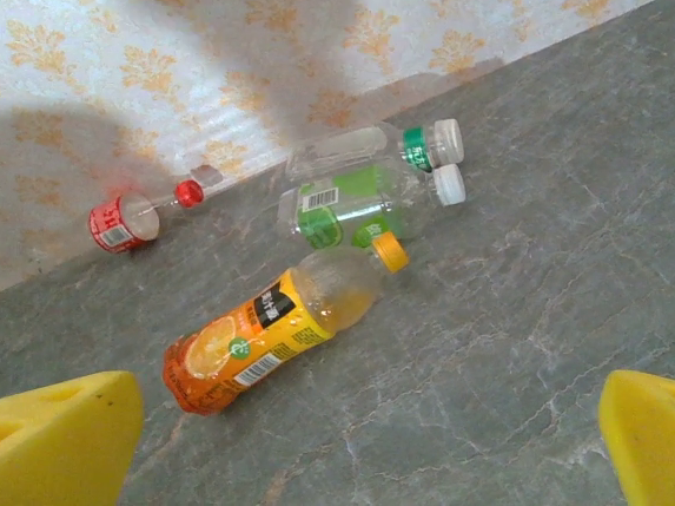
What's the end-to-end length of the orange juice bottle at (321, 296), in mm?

Probably 200 mm.

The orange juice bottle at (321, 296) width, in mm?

55 mm or so.

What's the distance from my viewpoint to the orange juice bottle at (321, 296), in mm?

It's roughly 334 mm from the lens.

